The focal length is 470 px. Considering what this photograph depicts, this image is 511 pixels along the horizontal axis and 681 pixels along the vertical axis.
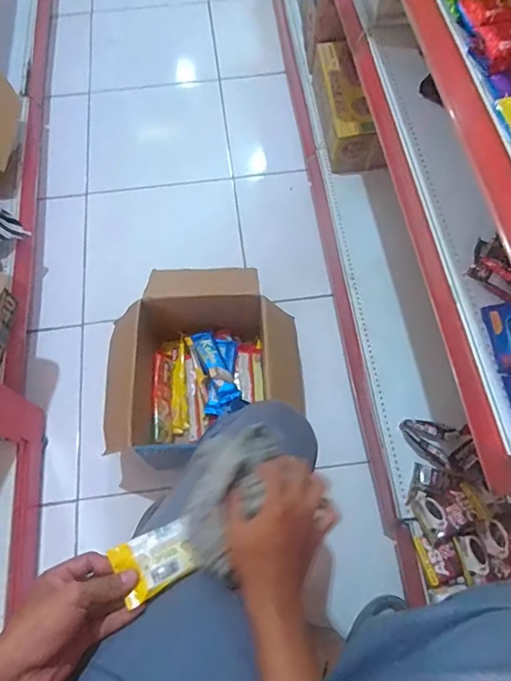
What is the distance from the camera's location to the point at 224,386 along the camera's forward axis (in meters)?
0.948

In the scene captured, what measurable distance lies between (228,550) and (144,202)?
42.73 inches

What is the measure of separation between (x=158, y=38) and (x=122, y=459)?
139.6cm

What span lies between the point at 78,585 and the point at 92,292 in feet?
2.917

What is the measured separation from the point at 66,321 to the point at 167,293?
347 millimetres

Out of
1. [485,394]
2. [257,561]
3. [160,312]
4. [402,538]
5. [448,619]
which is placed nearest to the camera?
[257,561]

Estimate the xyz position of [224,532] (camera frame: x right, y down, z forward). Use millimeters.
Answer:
(-29, 177, 437)

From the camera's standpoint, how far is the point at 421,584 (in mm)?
800

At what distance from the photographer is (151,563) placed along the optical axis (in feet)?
1.430

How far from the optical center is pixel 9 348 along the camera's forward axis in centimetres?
102.7

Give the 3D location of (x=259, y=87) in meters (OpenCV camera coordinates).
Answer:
(0.012, -0.786, 1.471)

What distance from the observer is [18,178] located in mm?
1158

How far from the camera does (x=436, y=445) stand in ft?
2.881

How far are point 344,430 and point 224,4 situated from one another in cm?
152.1

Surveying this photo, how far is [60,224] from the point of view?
4.142 feet

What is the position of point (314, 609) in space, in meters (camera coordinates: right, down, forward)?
(0.109, 0.491, 0.867)

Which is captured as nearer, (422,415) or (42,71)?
(422,415)

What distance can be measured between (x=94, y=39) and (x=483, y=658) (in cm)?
187.6

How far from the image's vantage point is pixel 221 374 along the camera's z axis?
96.8cm

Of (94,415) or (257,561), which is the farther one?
(94,415)

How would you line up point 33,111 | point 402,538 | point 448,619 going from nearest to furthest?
point 448,619, point 402,538, point 33,111

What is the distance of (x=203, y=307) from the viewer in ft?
3.307

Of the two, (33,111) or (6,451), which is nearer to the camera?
(6,451)
